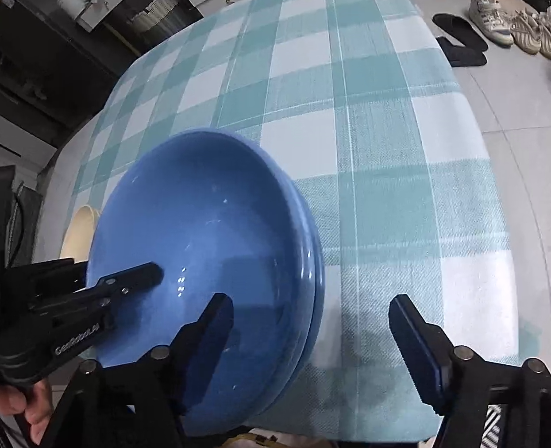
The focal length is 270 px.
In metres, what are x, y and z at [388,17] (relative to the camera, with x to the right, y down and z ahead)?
(0.135, -0.269, 0.253)

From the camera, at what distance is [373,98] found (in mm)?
225

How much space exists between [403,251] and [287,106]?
0.19m

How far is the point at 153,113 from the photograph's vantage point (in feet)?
1.30

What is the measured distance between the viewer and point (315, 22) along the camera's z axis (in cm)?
30.2

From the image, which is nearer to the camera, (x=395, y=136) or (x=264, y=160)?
(x=264, y=160)

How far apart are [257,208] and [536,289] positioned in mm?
679

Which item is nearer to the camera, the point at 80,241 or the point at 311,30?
the point at 311,30

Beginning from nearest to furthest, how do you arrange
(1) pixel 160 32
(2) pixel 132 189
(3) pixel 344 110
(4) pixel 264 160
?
(4) pixel 264 160
(2) pixel 132 189
(3) pixel 344 110
(1) pixel 160 32

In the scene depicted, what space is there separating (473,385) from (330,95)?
264 mm

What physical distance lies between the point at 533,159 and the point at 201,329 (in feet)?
2.78

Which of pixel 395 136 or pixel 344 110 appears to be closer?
pixel 395 136

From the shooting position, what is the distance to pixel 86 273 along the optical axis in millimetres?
172

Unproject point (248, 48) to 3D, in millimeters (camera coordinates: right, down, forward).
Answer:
(-49, -259, 341)

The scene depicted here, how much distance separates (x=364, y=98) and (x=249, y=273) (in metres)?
0.19

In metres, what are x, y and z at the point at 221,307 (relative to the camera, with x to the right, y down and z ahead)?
(-0.022, 0.032, 0.102)

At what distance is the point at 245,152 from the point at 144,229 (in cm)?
10.9

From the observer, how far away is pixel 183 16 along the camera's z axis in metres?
1.23

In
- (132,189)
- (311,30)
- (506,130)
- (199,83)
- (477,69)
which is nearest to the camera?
(132,189)

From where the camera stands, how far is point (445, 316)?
0.494 ft

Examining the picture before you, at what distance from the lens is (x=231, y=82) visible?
32.5 centimetres

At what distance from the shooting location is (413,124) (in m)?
0.20

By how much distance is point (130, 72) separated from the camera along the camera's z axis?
55.5 cm
